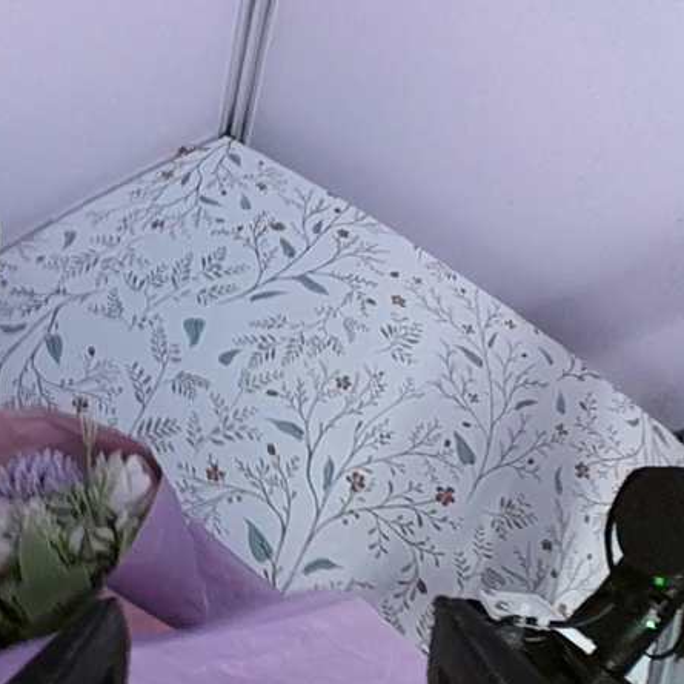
1. Along the horizontal axis, is the green leaf at 260,549 to the left of the gripper?
yep
2. Hey, if I nudge the gripper 9cm forward, are the fingertips going to end up short of the green leaf at 260,549?
yep
